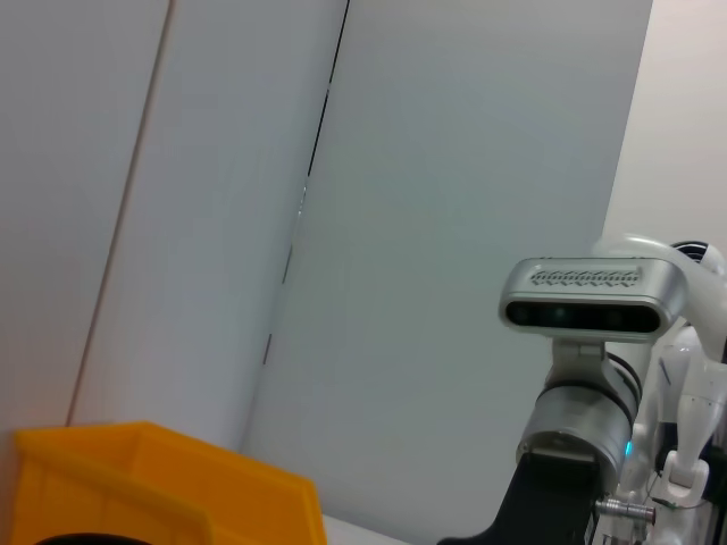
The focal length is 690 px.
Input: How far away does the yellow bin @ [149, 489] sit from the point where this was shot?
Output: Approximately 45.8 cm.
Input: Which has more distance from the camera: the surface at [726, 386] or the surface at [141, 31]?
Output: The surface at [726, 386], by depth.
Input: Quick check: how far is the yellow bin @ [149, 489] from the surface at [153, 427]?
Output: I'd say 17.8 cm.
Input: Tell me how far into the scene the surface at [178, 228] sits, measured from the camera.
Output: Close to 66.6 cm.
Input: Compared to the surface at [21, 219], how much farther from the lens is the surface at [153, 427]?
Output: Roughly 15.0 cm.
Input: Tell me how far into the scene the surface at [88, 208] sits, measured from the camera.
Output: Depth: 53.7 cm.
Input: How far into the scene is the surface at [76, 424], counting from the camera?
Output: 58.3 cm or so.
